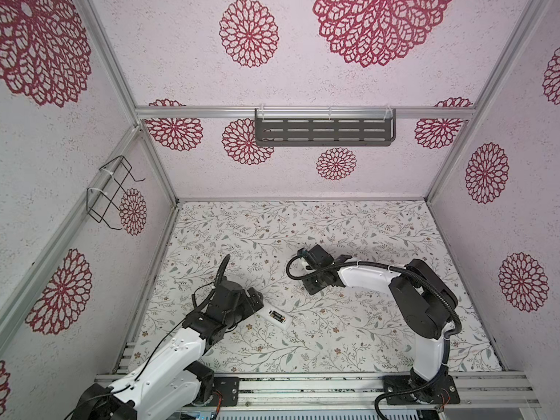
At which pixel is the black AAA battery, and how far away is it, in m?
(277, 316), 0.877 m
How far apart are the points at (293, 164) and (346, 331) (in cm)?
67.7
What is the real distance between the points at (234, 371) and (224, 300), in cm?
28.5
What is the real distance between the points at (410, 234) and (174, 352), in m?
0.954
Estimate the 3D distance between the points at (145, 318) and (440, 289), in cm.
87.5
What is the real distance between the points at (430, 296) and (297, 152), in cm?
75.9
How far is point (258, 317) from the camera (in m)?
0.891
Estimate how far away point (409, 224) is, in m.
1.149
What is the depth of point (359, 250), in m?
1.065
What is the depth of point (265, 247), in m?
1.075
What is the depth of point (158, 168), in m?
1.113
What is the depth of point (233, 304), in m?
0.675
